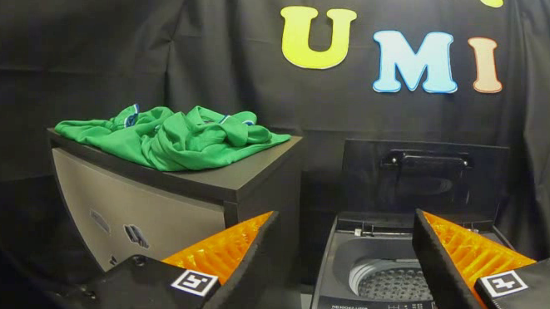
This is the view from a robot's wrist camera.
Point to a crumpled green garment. x=174, y=136
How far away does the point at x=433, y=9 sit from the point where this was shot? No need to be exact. It's 851 millimetres away.
